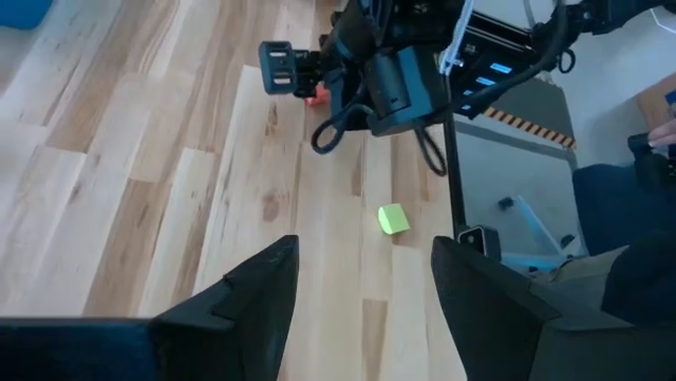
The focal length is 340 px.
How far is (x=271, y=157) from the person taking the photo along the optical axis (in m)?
0.42

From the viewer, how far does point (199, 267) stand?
0.35m

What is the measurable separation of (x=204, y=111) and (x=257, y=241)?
0.17 m

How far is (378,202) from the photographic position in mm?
447

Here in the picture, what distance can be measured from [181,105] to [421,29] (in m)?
0.29

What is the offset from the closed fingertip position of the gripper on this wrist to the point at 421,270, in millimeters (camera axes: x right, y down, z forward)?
(92, 77, 320)

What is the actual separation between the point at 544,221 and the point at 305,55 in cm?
177.4

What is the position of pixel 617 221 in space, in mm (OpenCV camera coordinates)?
(851, 85, 1039)

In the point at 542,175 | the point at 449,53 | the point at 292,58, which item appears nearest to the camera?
the point at 292,58

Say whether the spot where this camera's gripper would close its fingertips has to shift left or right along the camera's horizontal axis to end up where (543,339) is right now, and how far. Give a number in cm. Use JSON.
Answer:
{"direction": "right", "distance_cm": 2.5}

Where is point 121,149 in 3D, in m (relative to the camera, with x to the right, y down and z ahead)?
(-0.236, -0.048, 0.367)

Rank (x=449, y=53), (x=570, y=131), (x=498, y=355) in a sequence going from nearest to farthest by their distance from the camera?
1. (x=498, y=355)
2. (x=449, y=53)
3. (x=570, y=131)

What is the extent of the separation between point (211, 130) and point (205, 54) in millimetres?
117

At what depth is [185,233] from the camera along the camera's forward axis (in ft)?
1.17

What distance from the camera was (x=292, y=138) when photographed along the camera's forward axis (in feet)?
1.45

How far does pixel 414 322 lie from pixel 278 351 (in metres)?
0.35

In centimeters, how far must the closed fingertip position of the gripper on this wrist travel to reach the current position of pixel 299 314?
28.0

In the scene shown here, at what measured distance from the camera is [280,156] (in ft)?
1.40

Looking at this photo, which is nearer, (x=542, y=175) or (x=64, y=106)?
(x=64, y=106)

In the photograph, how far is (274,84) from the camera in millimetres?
349

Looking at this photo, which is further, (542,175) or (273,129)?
(542,175)

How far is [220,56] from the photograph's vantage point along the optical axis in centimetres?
45.5

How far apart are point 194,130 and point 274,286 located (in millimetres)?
374

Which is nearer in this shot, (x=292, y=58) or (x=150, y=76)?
(x=292, y=58)

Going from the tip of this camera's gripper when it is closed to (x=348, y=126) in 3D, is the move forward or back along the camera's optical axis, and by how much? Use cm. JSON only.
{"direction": "forward", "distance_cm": 25.3}

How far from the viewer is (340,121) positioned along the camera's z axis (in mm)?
363

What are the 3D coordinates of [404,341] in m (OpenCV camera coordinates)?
(0.072, 0.167, 0.388)
